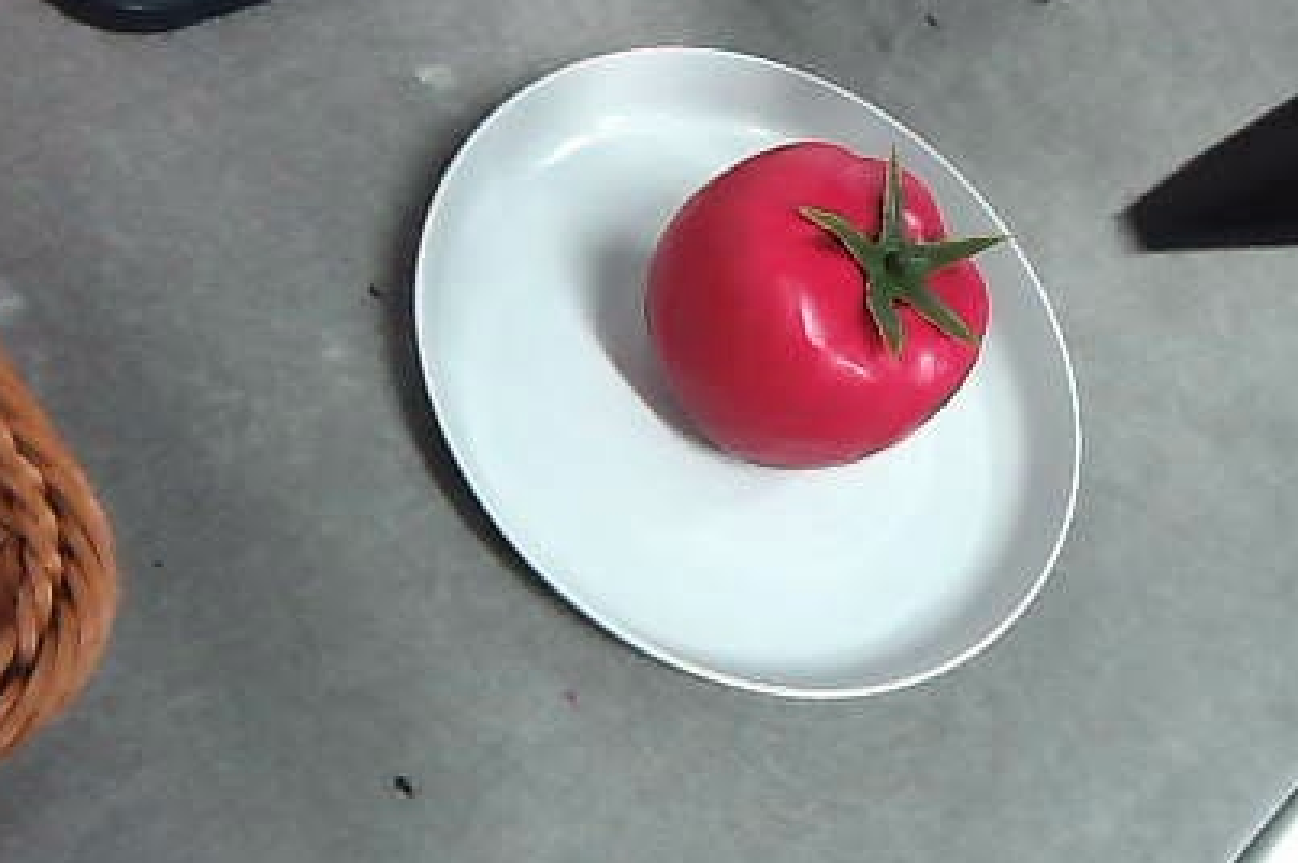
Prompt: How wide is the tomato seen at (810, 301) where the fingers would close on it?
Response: 76 millimeters or so.

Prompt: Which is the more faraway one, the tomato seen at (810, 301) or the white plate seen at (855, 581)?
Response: The white plate, it's more distant.

